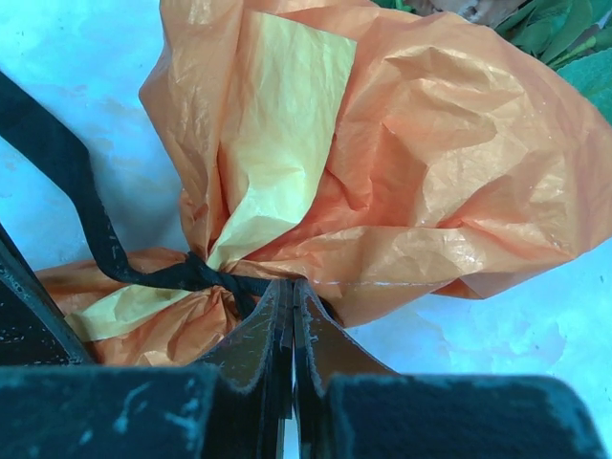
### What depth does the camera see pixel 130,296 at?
Roughly 15.3 centimeters.

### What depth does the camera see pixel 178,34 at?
Roughly 14.1 centimeters.

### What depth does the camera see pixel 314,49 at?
Roughly 12.8 centimeters.

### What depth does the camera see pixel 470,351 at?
Roughly 19.5 centimeters.

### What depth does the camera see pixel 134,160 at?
Roughly 21.1 centimeters.

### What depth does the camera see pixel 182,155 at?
Roughly 14.8 centimeters.

